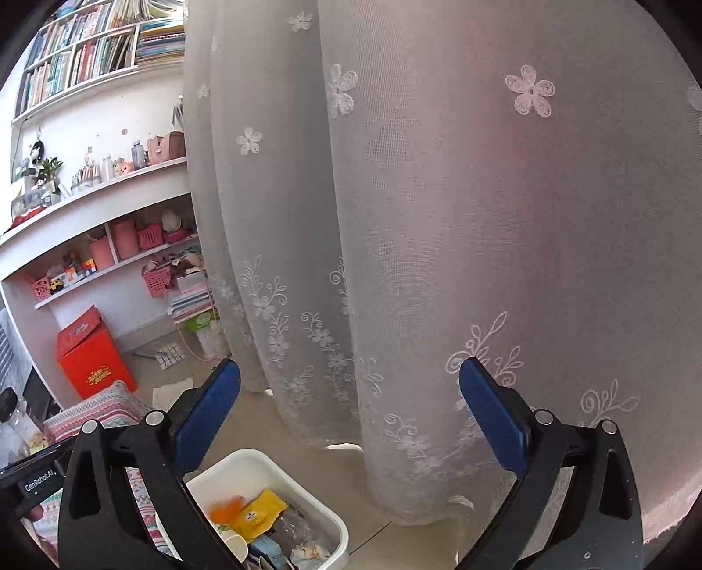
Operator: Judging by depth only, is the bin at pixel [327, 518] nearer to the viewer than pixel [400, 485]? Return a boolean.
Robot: True
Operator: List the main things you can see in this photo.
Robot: Curtain, shelves, books, red box, bin, floor
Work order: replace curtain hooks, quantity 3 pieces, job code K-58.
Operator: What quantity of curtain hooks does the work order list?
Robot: 3 pieces
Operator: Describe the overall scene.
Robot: A sheer curtain with white embroidered flowers fills much of the view in a room. On the left are white shelves holding books, pink baskets and small items, with a red box on the floor below. A white container with wrappers and other bits in it sits between the two gripper fingers.
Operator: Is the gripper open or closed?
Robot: Open
